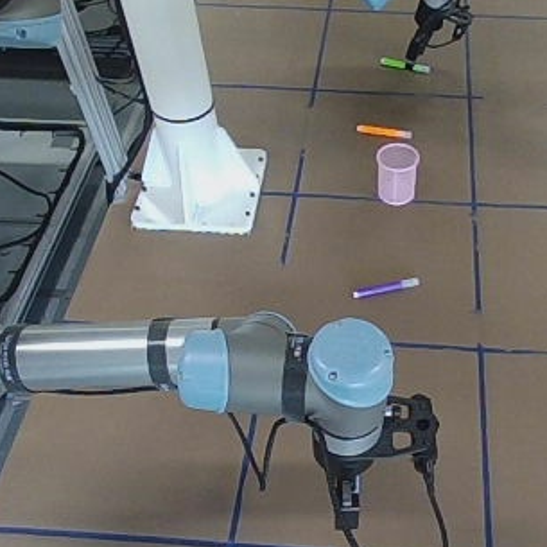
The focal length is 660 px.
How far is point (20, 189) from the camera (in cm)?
254.2
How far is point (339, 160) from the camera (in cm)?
155.9
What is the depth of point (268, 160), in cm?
154.5
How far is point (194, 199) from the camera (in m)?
1.40
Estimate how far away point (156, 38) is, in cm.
113.8
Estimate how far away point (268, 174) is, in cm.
152.0
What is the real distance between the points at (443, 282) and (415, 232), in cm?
15.2
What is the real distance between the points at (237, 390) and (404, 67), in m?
1.43
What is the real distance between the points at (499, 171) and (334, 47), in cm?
66.0
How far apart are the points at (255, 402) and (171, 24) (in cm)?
83.5
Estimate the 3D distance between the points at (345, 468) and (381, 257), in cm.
74.4
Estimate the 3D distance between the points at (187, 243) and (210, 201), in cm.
11.3
